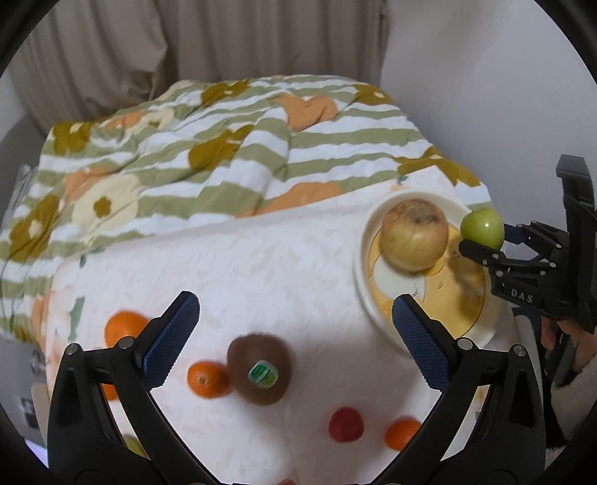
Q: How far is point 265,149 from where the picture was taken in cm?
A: 53.9 cm or so.
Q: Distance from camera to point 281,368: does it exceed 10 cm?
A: yes
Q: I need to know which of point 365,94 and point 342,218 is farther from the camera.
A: Point 365,94 is further away.
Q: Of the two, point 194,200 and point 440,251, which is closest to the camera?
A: I'd say point 440,251.
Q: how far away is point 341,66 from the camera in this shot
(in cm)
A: About 109.1 cm from the camera.
